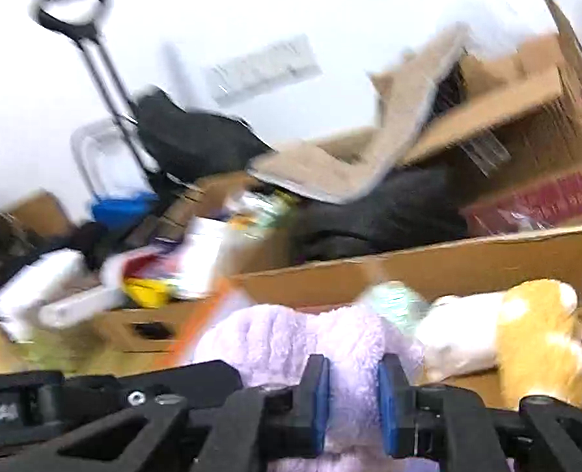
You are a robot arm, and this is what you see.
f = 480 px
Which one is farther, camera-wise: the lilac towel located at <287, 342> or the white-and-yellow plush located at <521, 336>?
the white-and-yellow plush
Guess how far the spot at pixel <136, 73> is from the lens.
around 42.8 inches
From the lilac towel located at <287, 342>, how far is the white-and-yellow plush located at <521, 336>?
around 7.2 inches
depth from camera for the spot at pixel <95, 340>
around 24.1 inches
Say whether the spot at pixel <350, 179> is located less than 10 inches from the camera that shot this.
no
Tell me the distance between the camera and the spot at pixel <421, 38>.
around 32.2 inches
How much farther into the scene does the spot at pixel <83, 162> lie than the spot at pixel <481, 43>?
around 22.7 inches
